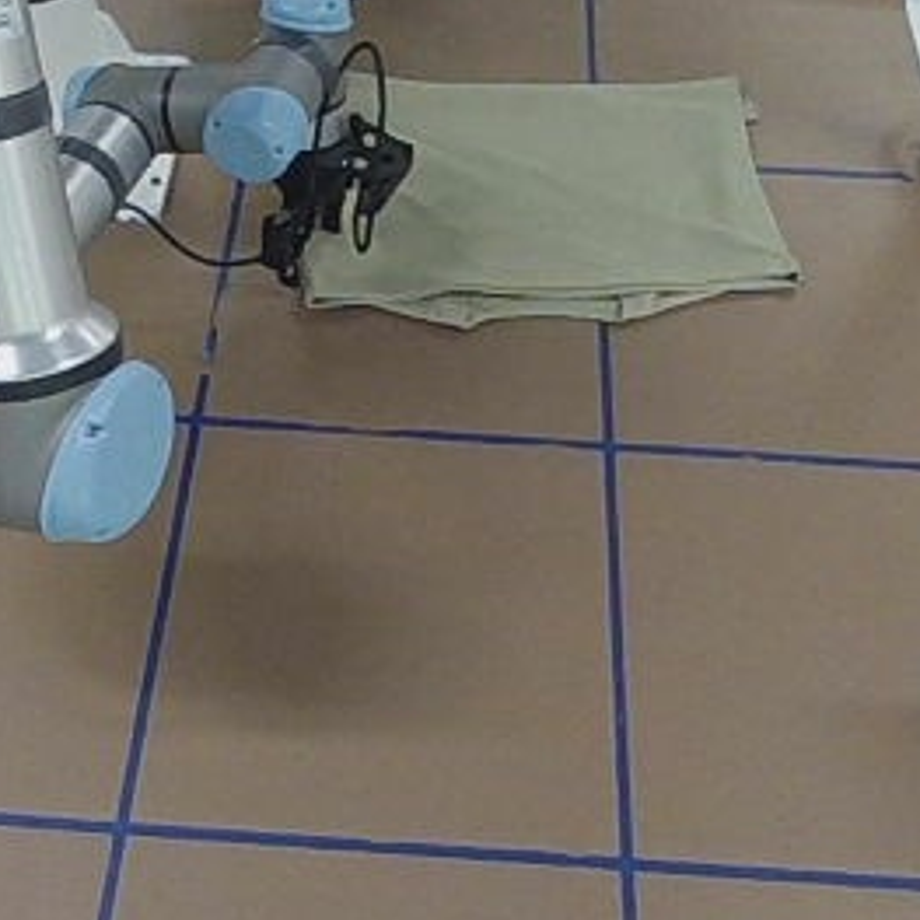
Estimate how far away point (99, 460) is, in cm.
77.5
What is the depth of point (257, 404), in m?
1.26
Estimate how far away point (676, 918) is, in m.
0.98
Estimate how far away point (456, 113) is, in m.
1.48
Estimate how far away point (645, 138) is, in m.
1.47
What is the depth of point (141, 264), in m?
1.37
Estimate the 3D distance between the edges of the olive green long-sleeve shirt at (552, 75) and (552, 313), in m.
0.34
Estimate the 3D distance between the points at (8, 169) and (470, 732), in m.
0.59
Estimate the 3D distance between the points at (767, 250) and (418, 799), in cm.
70.9
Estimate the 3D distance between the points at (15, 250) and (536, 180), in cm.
82.5
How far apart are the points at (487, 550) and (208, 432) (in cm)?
29.6
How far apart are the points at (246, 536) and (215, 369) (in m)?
0.20
